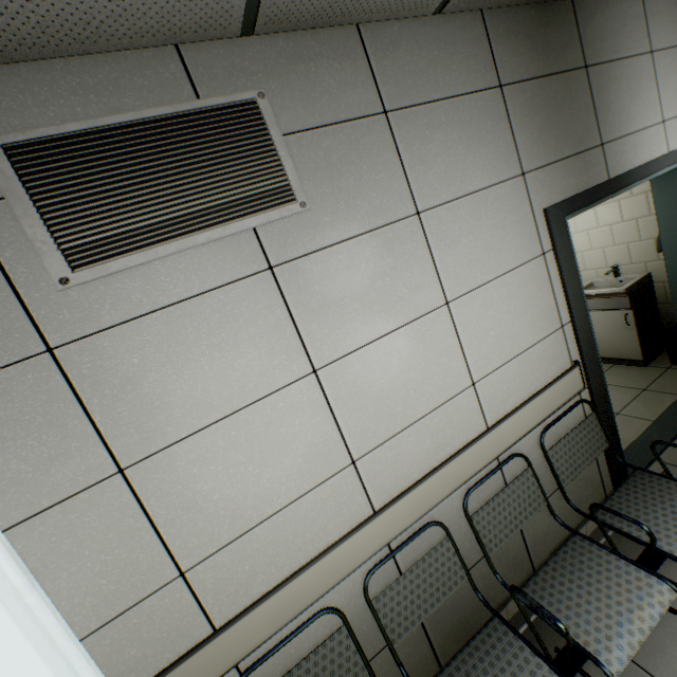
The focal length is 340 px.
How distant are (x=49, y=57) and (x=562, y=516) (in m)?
3.41

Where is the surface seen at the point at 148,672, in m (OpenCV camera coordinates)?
(-0.73, 1.28, 1.30)

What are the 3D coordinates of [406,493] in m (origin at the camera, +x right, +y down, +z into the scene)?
(0.34, 0.77, 1.69)

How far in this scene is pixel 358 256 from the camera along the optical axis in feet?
5.19

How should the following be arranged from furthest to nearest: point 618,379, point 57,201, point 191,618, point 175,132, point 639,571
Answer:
1. point 618,379
2. point 639,571
3. point 191,618
4. point 175,132
5. point 57,201

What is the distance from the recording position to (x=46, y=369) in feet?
3.73

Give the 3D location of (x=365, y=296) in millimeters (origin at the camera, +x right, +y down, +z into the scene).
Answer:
(128, -198, 1606)

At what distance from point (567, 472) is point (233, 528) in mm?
1986

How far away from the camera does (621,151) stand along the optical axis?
2.37 m

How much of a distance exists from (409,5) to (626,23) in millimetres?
1962

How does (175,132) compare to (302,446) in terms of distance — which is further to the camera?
(302,446)

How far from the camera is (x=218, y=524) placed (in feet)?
4.52

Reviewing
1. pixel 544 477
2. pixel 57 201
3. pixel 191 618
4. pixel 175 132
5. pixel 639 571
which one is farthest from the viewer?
pixel 544 477

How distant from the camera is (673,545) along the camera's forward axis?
1682mm

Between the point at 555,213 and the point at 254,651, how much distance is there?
2761mm

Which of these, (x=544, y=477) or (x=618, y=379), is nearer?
(x=544, y=477)

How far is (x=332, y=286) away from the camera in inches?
60.5

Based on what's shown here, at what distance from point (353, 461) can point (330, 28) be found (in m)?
1.96

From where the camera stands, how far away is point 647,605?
151 centimetres

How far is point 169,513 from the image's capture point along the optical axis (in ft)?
4.28

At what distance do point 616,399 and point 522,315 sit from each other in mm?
2461

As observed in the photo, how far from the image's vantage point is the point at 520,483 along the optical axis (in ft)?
6.48

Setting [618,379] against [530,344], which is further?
[618,379]
